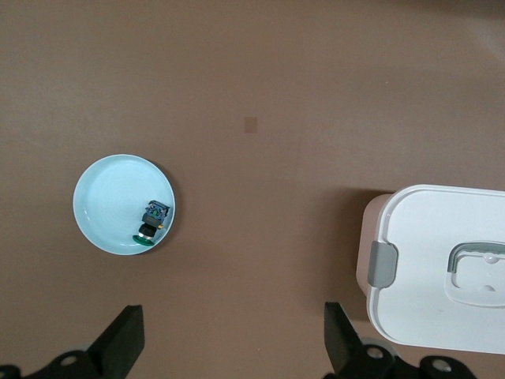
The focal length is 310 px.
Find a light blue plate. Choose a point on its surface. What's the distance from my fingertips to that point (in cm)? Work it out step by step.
Where the fingertips would meet: at (235, 308), depth ~ 16.4 cm
Light blue plate: at (114, 191), depth ~ 56.9 cm
Forward = object depth - fingertip depth = 56.9 - 16.4 = 40.5 cm
Right of the fingertips ~ -25.2 cm
Down from the fingertips ~ -6.5 cm
Straight-line distance = sqrt(forward**2 + right**2 + down**2) = sqrt(40.5**2 + (-25.2)**2 + (-6.5)**2) = 48.1 cm
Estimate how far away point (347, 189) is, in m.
0.579
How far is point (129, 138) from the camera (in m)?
0.564
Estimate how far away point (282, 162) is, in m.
0.573
